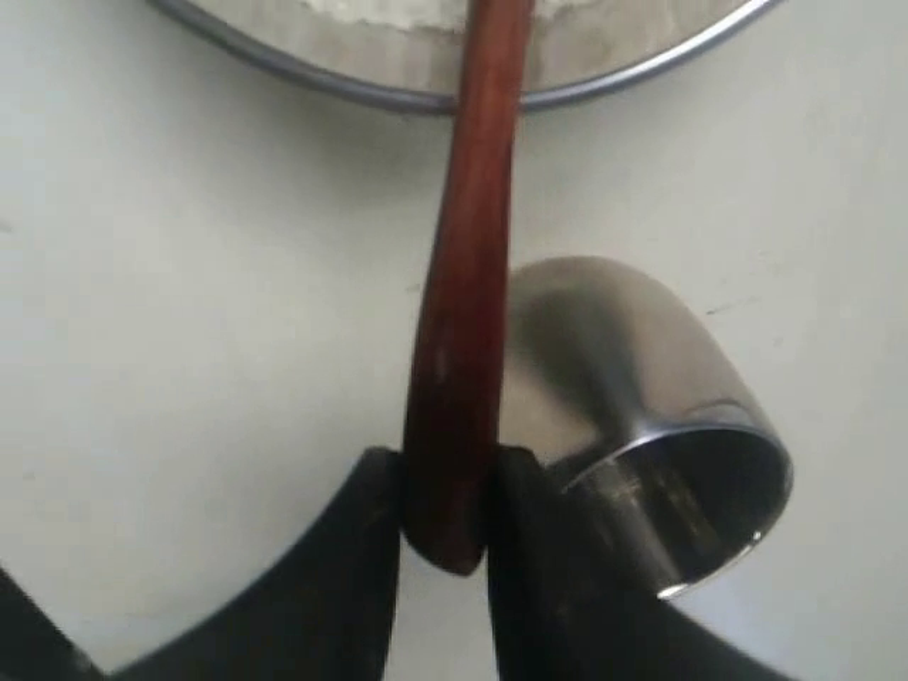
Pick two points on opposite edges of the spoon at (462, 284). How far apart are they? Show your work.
True size ≈ 1.2 cm
Edges: (426, 282), (505, 288)
Size in pixels = sqrt((505 - 426)^2 + (288 - 282)^2) = 79 px
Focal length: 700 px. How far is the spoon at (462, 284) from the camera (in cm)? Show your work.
Depth = focal length * true size / size in pixels = 700 * 1.2 / 79 = 10.6 cm
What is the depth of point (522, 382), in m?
0.167
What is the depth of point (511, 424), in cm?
16.3
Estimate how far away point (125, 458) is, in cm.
21.4
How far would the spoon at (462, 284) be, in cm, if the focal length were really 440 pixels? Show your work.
Depth = focal length * true size / size in pixels = 440 * 1.2 / 79 = 6.7 cm
